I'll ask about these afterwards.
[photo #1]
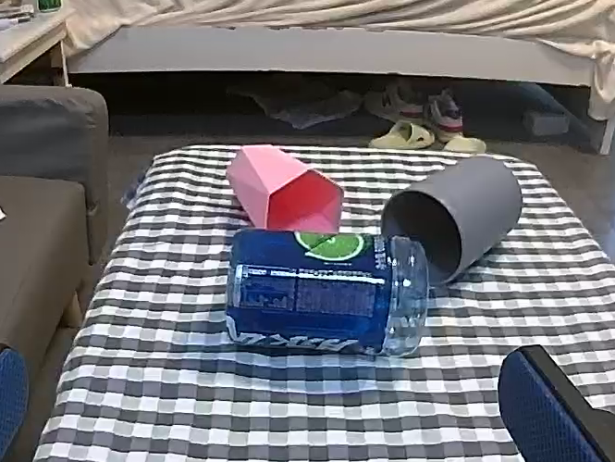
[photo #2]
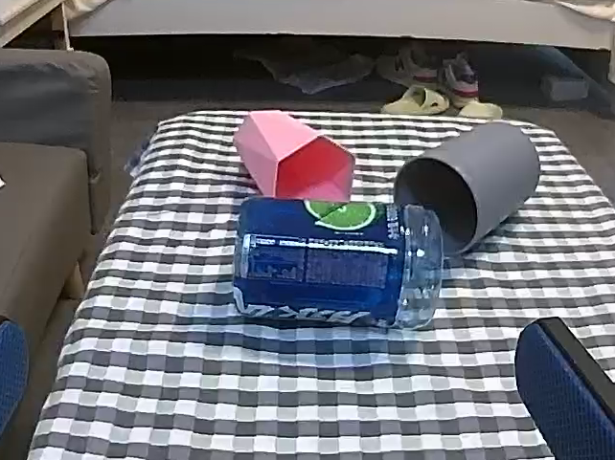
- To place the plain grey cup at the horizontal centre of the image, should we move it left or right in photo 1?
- left
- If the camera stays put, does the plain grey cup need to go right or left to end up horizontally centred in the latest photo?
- left
